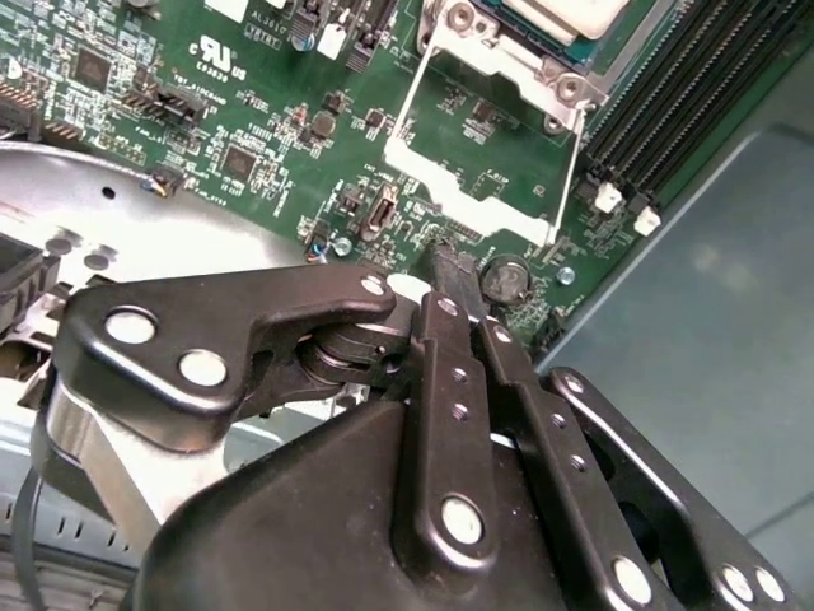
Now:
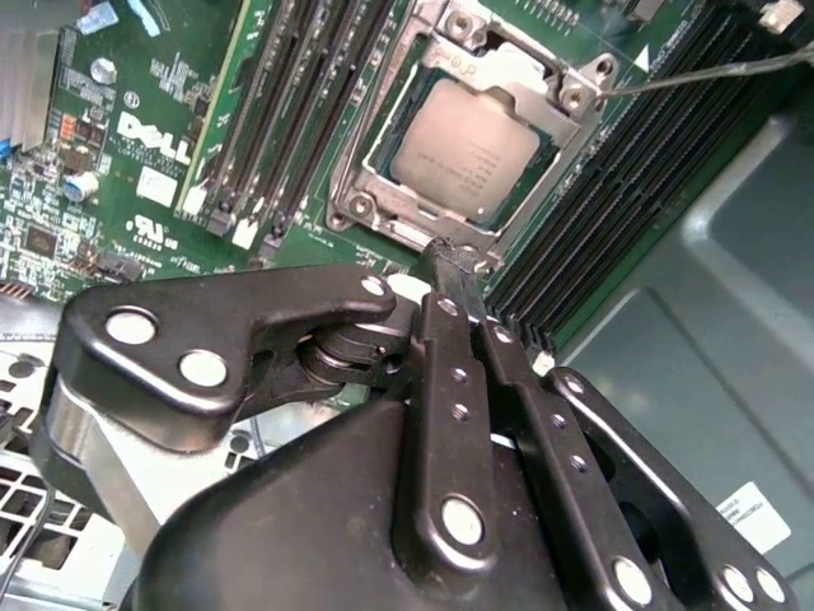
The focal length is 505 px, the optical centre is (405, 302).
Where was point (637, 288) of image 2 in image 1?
[757, 131]
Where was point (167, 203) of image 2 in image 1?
[238, 17]
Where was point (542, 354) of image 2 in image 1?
[646, 211]
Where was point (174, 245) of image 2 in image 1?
[242, 75]
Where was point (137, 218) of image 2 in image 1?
[203, 39]
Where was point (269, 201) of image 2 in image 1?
[355, 13]
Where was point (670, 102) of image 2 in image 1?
out of view
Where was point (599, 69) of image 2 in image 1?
out of view
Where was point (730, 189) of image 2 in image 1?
out of view
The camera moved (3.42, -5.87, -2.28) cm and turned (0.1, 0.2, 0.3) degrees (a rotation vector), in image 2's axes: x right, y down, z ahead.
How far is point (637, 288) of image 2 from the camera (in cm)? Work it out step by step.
Match in image 1: (757, 131)
Lens distortion: small
Corrected for the turn = (757, 131) rotated by (-0.1, -0.2, -0.3) degrees = (753, 131)
Disparity in y = 131 - 288 = -157 px
Pixels from centre = 131 - 302 = -171 px
Depth = (focal length · move down - pixels from centre · move ahead) / disparity = (505 · (-5.87) - (-171) · (-2.28)) / (-157) = (-2964.35 - 389.88) / (-157) = -3354.23 / (-157) = 21.4 cm
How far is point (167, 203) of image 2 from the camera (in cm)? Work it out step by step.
Match in image 1: (238, 17)
Lens distortion: small
Corrected for the turn = (238, 17) rotated by (-0.1, -0.2, -0.3) degrees = (235, 19)
Disparity in y = 19 - 203 = -184 px
Pixels from centre = 19 - 302 = -283 px
Depth = (focal length · move down - pixels from centre · move ahead) / disparity = (505 · (-5.87) - (-283) · (-2.28)) / (-184) = (-2964.35 - 645.24) / (-184) = -3609.59 / (-184) = 19.6 cm
